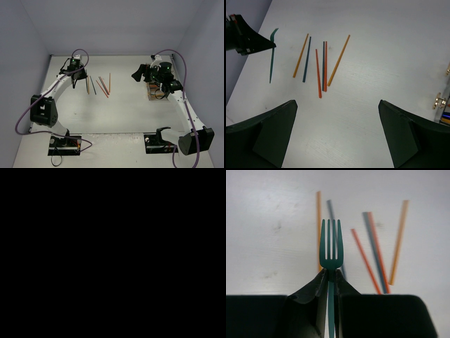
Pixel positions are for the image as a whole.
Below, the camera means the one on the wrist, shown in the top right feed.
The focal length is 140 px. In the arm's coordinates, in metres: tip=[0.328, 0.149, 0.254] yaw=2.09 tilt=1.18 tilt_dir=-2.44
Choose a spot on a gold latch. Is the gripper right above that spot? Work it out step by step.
Gold latch: at (439, 101)
Spot straight below the gripper: (377, 115)
Offset right in the picture ≈ 0.136 m
Offset up in the picture ≈ 0.021 m
Picture right, in the arm's axes = (cos(yaw), sin(yaw)) = (cos(2.09), sin(2.09)) = (-0.496, 0.868)
Picture up, in the arm's axes = (-sin(yaw), cos(yaw)) = (-0.868, -0.496)
Move = offset right × picture right + offset up × picture up = 0.136 × (-0.496, 0.868) + 0.021 × (-0.868, -0.496) = (-0.086, 0.108) m
Goal = tip + move = (0.328, 0.149) + (-0.086, 0.108) = (0.242, 0.257) m
Length of the move = √((-0.086)² + 0.108²) = 0.138 m
Lined up (within 0.02 m)? 0.138 ≥ 0.02, so no
